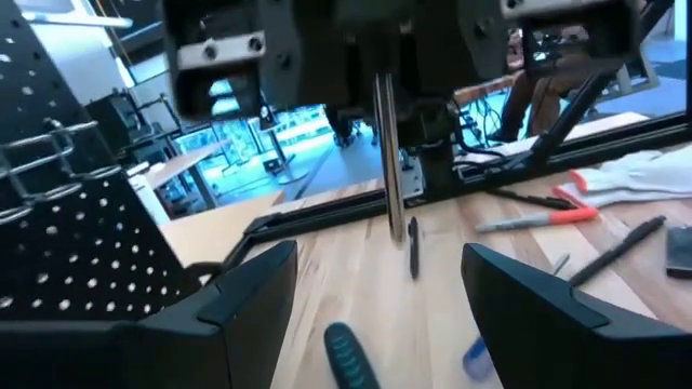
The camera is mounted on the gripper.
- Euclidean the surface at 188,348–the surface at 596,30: 7 inches.
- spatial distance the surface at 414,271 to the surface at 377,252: 3 inches.
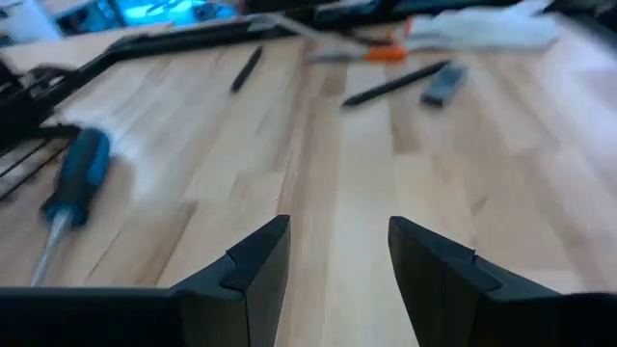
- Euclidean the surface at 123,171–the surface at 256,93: 7 inches.
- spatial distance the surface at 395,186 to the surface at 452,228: 2 inches.
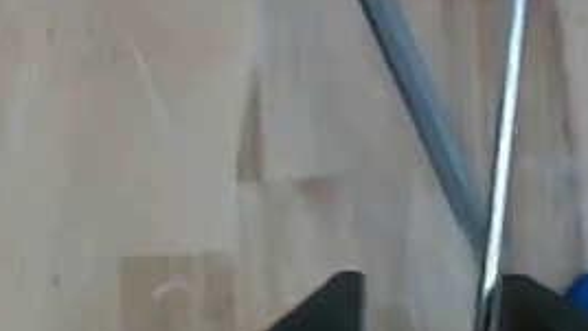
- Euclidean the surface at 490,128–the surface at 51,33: 4 inches.
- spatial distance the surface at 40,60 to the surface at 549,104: 4 inches.
